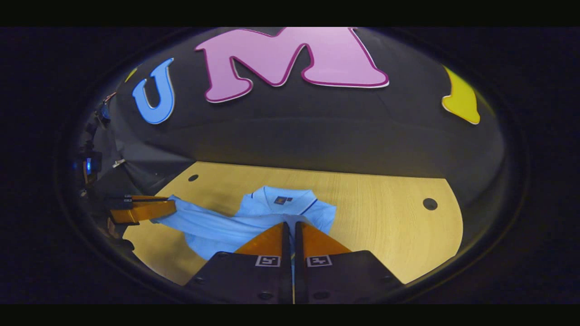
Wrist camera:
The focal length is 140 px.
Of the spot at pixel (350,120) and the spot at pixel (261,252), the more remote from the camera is the spot at pixel (350,120).
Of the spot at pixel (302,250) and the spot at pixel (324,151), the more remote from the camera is the spot at pixel (324,151).
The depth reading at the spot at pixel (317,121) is twenty-eight centimetres.
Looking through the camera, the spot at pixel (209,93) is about twenty-three centimetres away.
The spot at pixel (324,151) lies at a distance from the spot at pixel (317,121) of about eleven centimetres.
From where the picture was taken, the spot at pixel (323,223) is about thirty centimetres away.
